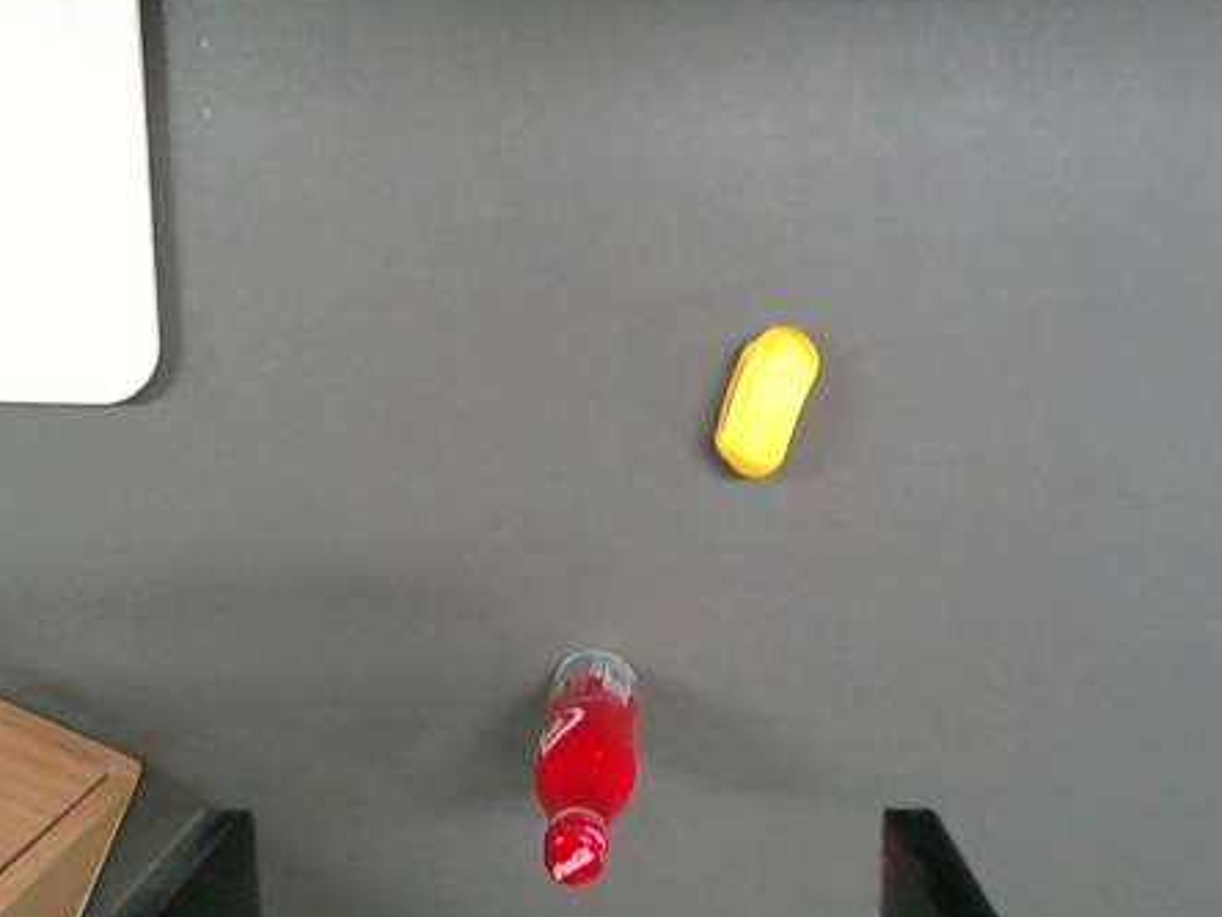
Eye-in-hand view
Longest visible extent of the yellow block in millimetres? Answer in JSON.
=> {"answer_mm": 83}
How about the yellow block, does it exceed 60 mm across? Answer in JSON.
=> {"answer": false}
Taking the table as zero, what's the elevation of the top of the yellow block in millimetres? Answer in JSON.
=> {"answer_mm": 47}
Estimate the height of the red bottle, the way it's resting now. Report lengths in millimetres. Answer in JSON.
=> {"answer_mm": 193}
